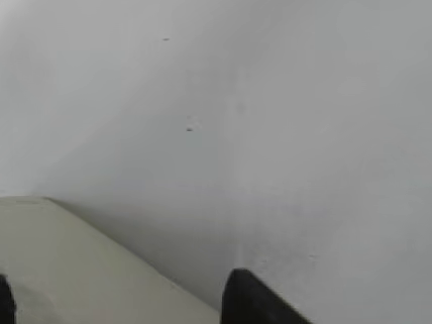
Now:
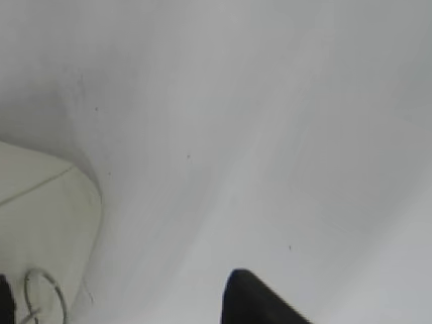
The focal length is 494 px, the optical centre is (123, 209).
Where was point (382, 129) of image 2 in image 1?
out of view
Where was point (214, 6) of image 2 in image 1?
[417, 214]
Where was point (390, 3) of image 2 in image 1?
out of view
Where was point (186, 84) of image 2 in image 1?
[365, 279]
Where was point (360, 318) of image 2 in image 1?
out of view
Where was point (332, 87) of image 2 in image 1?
out of view
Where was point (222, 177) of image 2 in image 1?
out of view
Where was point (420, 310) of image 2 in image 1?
out of view
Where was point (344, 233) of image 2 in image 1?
out of view
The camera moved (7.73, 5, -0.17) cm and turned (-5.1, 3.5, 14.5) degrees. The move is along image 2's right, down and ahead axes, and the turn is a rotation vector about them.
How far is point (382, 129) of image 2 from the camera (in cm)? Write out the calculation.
In image 1: out of view, so can't triangulate
Estimated depth ≈ 24.7 cm
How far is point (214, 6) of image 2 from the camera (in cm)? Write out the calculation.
In image 1: (417, 214)
Lens distortion: small
With the camera's turn undone = (417, 214) rotated by (5.1, -3.5, -14.5) degrees = (367, 103)
Parallax in x = 367 − 214 = 153 px
Pixels from centre = 367 − 123 = 244 px
Depth = (focal length × move right − pixels from centre × move ahead) ÷ parallax = (494 × 7.73 − 244 × (-0.17)) ÷ 153 = (3818.62 − (-41.48)) ÷ 153 = 3860.1 ÷ 153 = 25.2 cm
